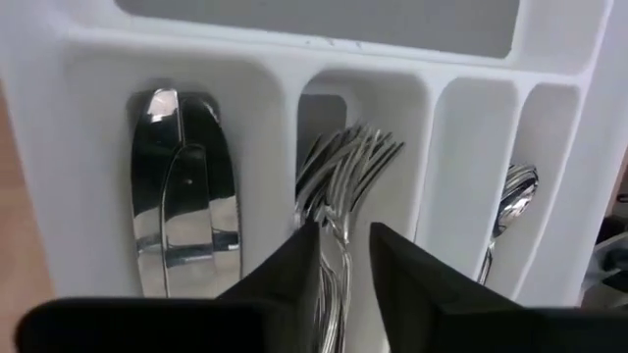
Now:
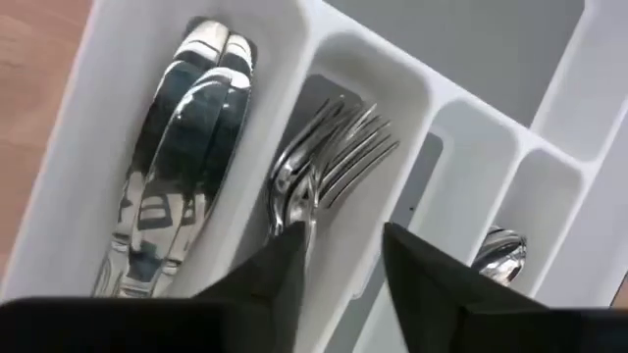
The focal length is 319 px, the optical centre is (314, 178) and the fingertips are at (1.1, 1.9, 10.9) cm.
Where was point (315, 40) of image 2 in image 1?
[296, 95]
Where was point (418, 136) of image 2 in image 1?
[425, 134]
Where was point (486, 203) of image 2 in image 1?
[499, 160]
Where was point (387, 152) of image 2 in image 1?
[393, 155]
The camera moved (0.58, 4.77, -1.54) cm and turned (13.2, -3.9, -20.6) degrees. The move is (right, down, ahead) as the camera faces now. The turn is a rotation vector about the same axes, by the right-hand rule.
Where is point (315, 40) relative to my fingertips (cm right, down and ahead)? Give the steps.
Match in image 1: (296, 95)
Lens distortion: small
With the camera's turn undone = (296, 95) rotated by (-13.2, 3.9, 20.6) degrees = (334, 172)
Parallax in y = 172 - 40 = 132 px
Pixels from centre = 172 - 178 = -6 px
Depth = (focal length * move down - pixels from centre * move ahead) / parallax = (319 * 4.77 - (-6) * (-1.54)) / 132 = (1521.63 - 9.24) / 132 = 1512.39 / 132 = 11.5 cm
Right of the camera = (x - centre x) * depth / focal length = (315 - 314) * 11.5 / 319 = 0.0 cm
Down from the camera = (y - centre y) * depth / focal length = (40 - 178) * 11.5 / 319 = -5.0 cm
Offset = (right, down, depth) - fingertips = (0.0, -5.0, 11.5) - (1.1, 1.9, 10.9) = (-1.1, -6.9, 0.6) cm
Between the fingers? no
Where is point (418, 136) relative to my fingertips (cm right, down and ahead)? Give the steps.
Match in image 1: (425, 134)
Lens distortion: small
With the camera's turn undone = (425, 134) rotated by (-13.2, 3.9, 20.6) degrees = (446, 254)
Parallax in y = 254 - 136 = 118 px
Pixels from centre = 254 - 178 = 76 px
Depth = (focal length * move down - pixels from centre * move ahead) / parallax = (319 * 4.77 - 76 * (-1.54)) / 118 = (1521.63 - (-117.04)) / 118 = 1638.67 / 118 = 13.9 cm
Right of the camera = (x - centre x) * depth / focal length = (418 - 314) * 13.9 / 319 = 4.5 cm
Down from the camera = (y - centre y) * depth / focal length = (136 - 178) * 13.9 / 319 = -1.8 cm
Offset = (right, down, depth) - fingertips = (4.5, -1.8, 13.9) - (1.1, 1.9, 10.9) = (3.4, -3.7, 3.0) cm
Between the fingers? no
